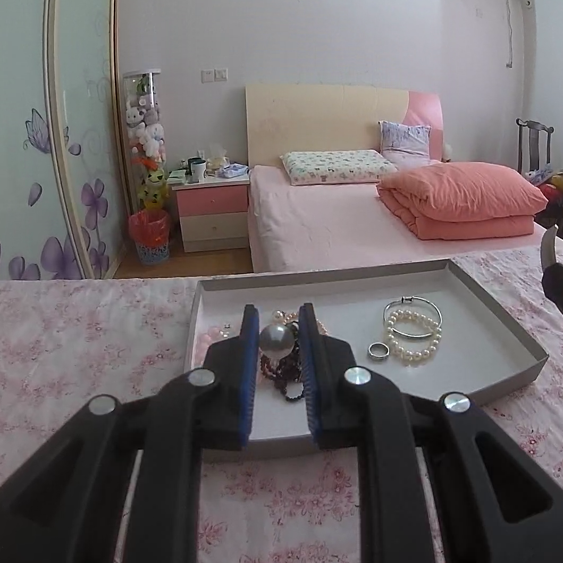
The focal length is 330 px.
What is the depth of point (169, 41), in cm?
183.3
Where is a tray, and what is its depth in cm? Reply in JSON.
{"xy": [485, 357], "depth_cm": 27.4}
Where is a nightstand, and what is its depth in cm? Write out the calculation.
Position in the image: (213, 206)
Opposite edges: (209, 176), (215, 249)
Span in pixels = sqrt((215 - 209)^2 + (249 - 176)^2) = 73 px
Physical span: about 47.0 cm
Distance = focal length * physical span / span in pixels = 330 * 47.0 / 73 = 212.5 cm
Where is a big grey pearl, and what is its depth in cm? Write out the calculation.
Position in the image: (275, 338)
Opposite edges: (263, 353), (289, 327)
Span in pixels = sqrt((289 - 263)^2 + (353 - 327)^2) = 37 px
Physical span: about 1.5 cm
Distance = focal length * physical span / span in pixels = 330 * 1.5 / 37 = 13.4 cm
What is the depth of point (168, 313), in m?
0.36
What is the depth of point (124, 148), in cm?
205.0
